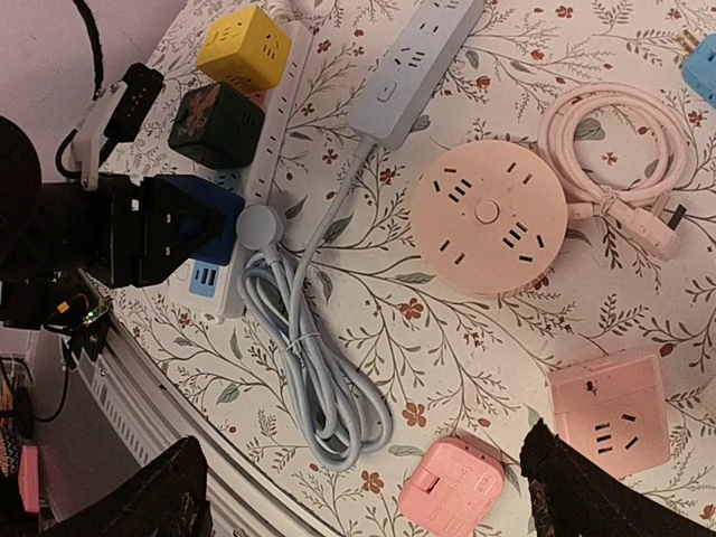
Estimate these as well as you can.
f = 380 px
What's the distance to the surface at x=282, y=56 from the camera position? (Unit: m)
It's about 0.318m away.
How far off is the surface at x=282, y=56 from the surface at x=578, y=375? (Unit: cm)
About 34.8cm apart.
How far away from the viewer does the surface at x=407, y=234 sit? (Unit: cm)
It's roughly 27.4cm from the lens.
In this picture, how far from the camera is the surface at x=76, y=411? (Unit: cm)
Estimated at 43.6cm.
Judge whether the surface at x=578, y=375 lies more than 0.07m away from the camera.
Yes.
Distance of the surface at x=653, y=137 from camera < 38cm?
Yes.
